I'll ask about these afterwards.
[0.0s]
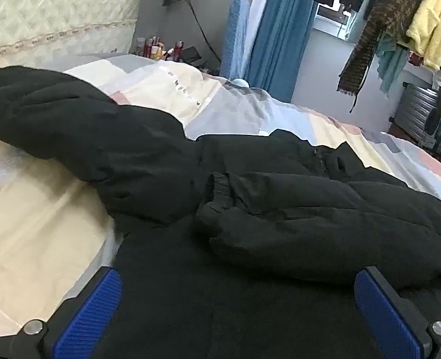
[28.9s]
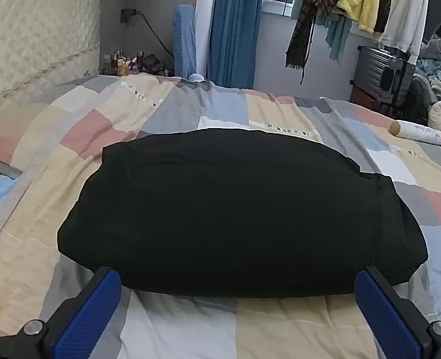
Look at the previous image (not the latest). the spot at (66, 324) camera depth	2.7 in.
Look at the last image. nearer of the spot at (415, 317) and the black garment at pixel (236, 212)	The spot at (415, 317).
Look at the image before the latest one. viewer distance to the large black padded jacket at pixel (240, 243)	9.9 in.
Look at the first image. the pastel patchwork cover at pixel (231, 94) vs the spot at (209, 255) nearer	The spot at (209, 255).
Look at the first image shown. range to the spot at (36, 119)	11.1 in.
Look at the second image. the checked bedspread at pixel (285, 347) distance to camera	13.0 in.
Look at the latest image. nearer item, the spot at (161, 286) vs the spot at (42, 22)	The spot at (161, 286).
